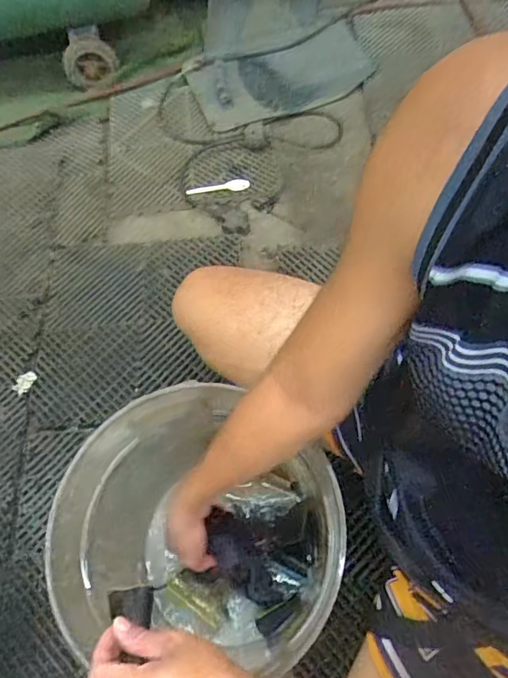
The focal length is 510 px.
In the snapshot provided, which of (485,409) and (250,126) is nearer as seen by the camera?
(485,409)

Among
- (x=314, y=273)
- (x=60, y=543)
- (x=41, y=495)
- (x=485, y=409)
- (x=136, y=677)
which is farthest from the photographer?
(x=314, y=273)

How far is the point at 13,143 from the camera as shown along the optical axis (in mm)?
1246

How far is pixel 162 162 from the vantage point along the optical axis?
114.4 cm

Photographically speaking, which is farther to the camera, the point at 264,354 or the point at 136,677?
the point at 264,354

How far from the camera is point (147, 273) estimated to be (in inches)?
40.74

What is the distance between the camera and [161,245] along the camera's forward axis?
1.066 metres

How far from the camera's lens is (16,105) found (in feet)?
4.109

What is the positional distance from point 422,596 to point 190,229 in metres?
0.816

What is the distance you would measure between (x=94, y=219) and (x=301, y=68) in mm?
625

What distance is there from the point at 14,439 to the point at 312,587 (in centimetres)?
56.8

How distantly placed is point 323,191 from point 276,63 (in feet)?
1.302

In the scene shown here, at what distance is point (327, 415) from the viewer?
462 millimetres

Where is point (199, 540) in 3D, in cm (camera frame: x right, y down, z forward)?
(-6.9, 25.3, 63.5)

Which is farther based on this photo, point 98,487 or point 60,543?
point 98,487

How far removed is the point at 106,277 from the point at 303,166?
1.575 ft

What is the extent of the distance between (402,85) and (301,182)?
1.198 ft

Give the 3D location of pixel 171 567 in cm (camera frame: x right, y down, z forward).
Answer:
(-11.7, 32.5, 72.1)

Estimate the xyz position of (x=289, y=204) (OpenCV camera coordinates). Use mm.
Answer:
(76, -284, 1073)

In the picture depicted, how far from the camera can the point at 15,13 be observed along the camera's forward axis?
4.328ft

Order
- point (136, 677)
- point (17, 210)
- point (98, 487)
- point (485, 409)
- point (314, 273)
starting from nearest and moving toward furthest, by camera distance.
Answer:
point (485, 409) → point (136, 677) → point (98, 487) → point (314, 273) → point (17, 210)

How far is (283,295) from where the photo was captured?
24.93 inches

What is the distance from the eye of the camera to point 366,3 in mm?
1227
